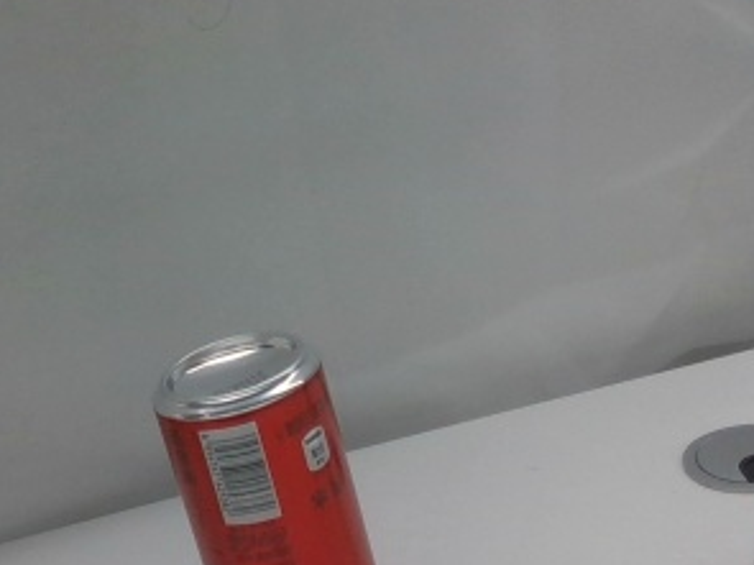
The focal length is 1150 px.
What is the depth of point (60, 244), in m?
0.581
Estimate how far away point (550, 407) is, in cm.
58.8
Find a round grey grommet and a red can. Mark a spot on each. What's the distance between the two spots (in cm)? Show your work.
Round grey grommet: at (745, 453), depth ≈ 50.0 cm
Red can: at (246, 410), depth ≈ 33.5 cm
Gap in the image plane ≈ 22.2 cm
Depth gap = 50.0 - 33.5 = 16.5 cm
Total distance = √(gap in the image plane² + depth gap²) = √(22.2² + 16.5²) = 27.7 cm
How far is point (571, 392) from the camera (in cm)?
63.7
